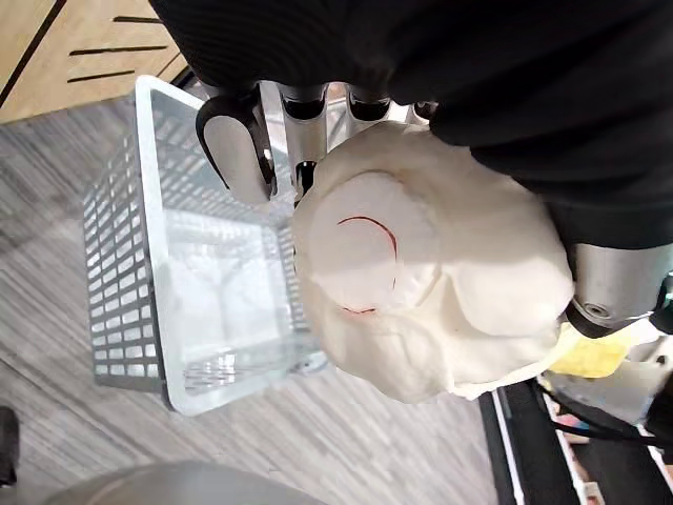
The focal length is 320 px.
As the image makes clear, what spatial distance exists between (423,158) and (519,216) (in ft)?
0.099

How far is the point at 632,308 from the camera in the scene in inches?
3.24

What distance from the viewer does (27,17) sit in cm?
40.9

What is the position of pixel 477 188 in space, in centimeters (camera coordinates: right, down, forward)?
(3.5, -1.9, 8.4)

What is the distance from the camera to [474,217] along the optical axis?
0.084 m

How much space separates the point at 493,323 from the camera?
0.272 ft

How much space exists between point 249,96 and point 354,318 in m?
0.076

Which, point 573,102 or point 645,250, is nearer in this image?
point 573,102

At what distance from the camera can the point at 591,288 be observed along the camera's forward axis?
84 millimetres

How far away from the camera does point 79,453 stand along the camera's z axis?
21.42 inches

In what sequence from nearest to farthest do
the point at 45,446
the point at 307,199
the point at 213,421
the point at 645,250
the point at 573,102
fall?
1. the point at 573,102
2. the point at 645,250
3. the point at 307,199
4. the point at 45,446
5. the point at 213,421

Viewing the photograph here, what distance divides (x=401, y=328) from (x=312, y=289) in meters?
0.030

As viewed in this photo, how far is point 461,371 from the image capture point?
3.62 inches

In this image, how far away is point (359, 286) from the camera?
0.302 ft

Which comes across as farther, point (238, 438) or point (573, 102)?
point (238, 438)

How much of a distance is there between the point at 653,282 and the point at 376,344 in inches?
2.77

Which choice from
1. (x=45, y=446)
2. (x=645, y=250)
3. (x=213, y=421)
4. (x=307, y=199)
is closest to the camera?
(x=645, y=250)

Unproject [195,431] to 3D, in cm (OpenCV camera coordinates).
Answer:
(-34.2, 38.5, 72.1)

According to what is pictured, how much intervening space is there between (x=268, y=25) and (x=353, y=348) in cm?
8.4

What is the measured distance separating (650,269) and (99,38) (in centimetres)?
83.4

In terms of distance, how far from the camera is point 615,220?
0.219 ft

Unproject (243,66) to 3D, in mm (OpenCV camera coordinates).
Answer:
(-26, -50, 81)
